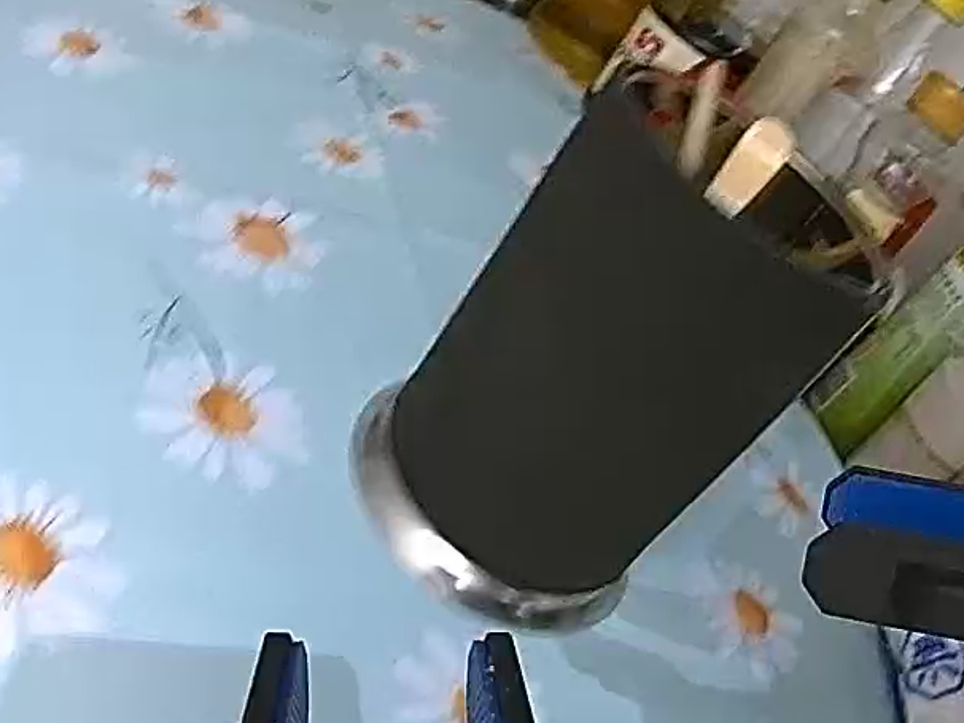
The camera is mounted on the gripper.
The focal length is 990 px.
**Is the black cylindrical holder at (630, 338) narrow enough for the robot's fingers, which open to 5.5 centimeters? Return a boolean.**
false

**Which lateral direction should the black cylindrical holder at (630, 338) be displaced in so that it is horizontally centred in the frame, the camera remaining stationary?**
left

